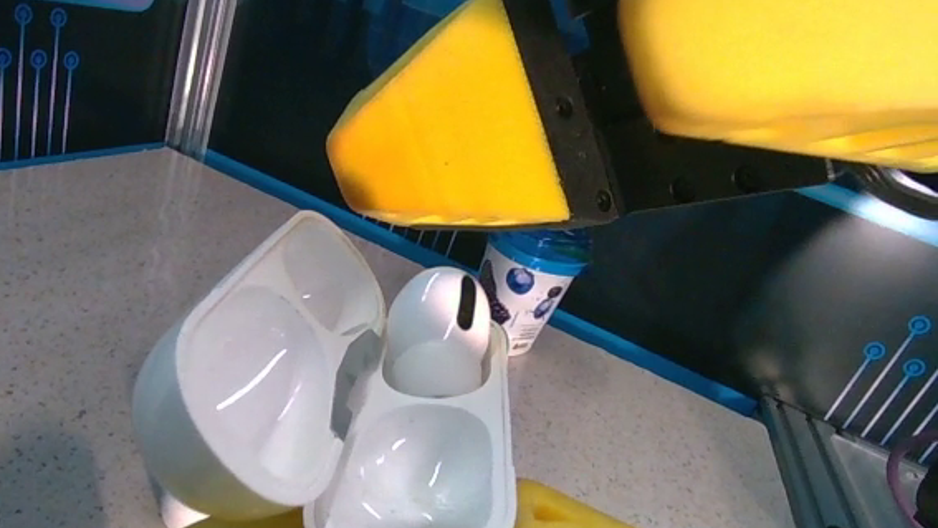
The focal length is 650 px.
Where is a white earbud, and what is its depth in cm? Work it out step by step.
Pixel: (439, 313)
Endpoints: (387, 331), (488, 331)
Size in the image = 488 - 387 = 101 px
True size ≈ 1.4 cm
Distance from the camera = focal length × true size / size in the image = 650 × 1.4 / 101 = 9.0 cm
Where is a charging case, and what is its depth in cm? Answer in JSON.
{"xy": [270, 412], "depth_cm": 6.5}
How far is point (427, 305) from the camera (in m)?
0.091
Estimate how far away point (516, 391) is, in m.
0.506
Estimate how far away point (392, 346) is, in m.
0.090
